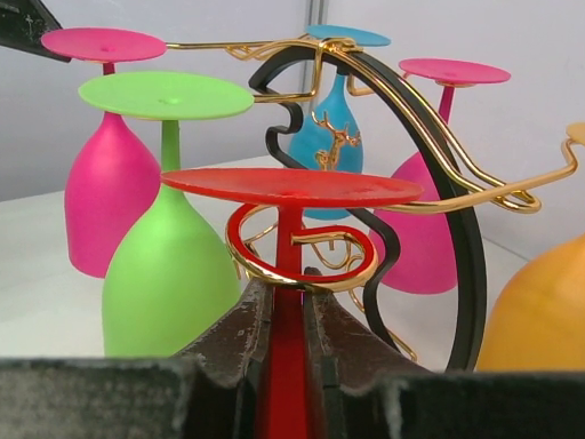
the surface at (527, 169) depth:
0.637 meters
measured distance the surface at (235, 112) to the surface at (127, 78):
0.068 meters
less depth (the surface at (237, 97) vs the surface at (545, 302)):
the surface at (237, 97)
